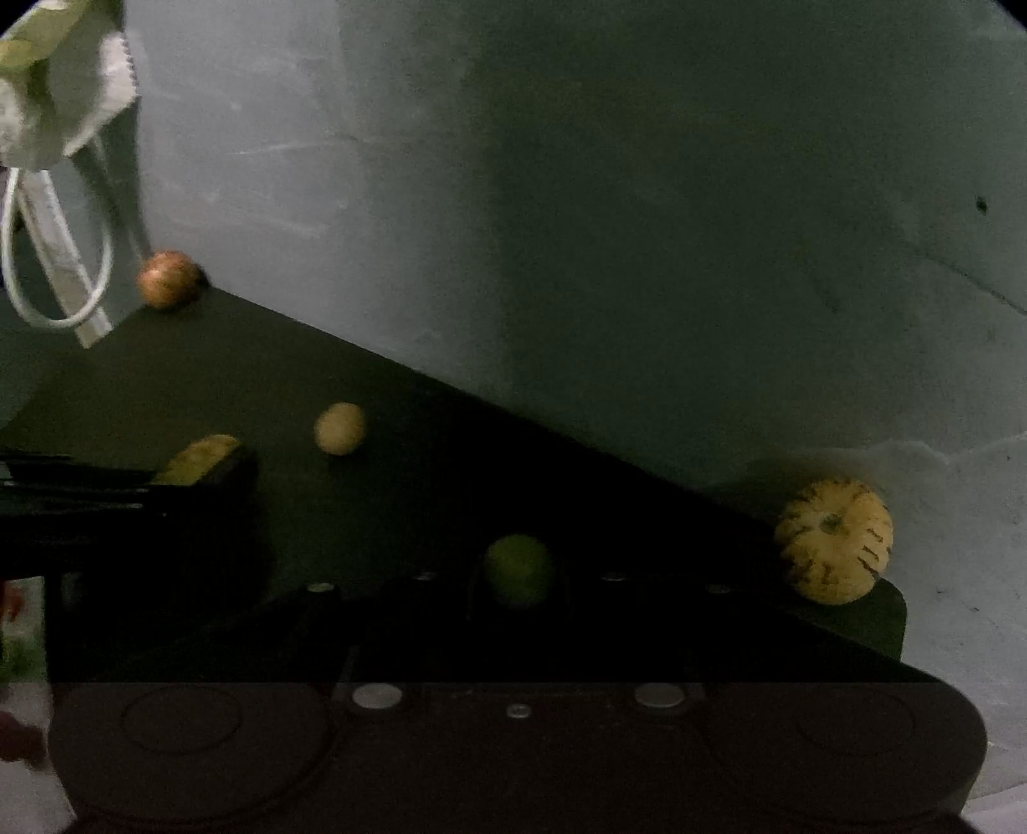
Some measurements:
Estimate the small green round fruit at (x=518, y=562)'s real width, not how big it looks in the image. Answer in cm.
2.0 cm, roughly.
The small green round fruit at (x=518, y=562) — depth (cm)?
Approximately 13.7 cm.
